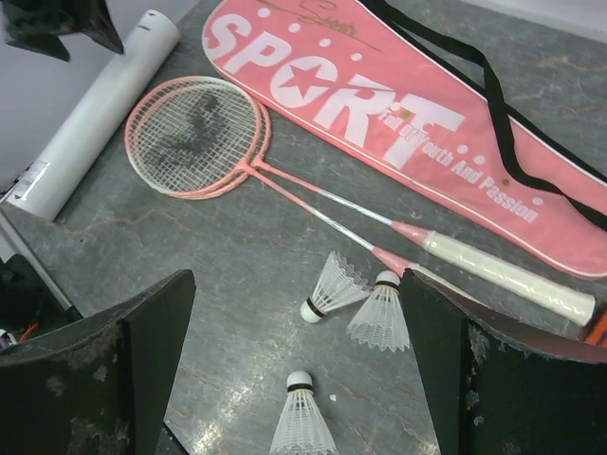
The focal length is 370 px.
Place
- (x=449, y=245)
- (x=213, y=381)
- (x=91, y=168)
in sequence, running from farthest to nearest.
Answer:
1. (x=91, y=168)
2. (x=213, y=381)
3. (x=449, y=245)

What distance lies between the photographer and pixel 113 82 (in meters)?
0.598

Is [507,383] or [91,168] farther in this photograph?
[91,168]

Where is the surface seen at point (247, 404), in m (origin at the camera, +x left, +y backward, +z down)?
(0.060, -0.408, 0.195)

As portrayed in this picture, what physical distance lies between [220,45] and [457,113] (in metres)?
0.393

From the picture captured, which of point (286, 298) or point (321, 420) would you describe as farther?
point (286, 298)

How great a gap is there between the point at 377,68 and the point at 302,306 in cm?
35.1

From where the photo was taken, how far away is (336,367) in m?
0.400

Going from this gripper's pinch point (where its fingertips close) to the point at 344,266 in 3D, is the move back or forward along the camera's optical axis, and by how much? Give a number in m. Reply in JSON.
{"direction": "forward", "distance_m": 0.283}

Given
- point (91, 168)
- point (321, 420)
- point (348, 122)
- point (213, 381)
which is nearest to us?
point (321, 420)

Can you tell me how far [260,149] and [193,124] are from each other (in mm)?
125

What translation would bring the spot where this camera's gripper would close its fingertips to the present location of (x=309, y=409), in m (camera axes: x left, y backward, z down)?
(-0.010, -0.212, 0.157)

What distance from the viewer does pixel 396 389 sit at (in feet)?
1.239

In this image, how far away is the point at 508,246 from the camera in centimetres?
40.3

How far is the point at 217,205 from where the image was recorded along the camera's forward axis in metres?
0.519

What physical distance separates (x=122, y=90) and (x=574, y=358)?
2.243 ft

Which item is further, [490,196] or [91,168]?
[91,168]

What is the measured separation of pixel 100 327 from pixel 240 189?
43.8cm

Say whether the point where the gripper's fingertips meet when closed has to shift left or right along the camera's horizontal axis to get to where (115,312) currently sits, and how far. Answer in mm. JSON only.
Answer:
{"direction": "left", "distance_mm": 49}

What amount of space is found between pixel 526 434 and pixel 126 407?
9.1 centimetres

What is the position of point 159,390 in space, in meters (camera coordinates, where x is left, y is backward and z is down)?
(0.045, -0.116, 0.051)

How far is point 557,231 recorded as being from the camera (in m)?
0.381

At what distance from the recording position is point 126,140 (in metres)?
0.586

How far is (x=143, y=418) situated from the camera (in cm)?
10.4

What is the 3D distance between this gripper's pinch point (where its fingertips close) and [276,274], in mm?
312

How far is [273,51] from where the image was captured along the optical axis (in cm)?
58.5

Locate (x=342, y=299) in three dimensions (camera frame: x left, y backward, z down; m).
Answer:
(-0.043, -0.390, 0.074)
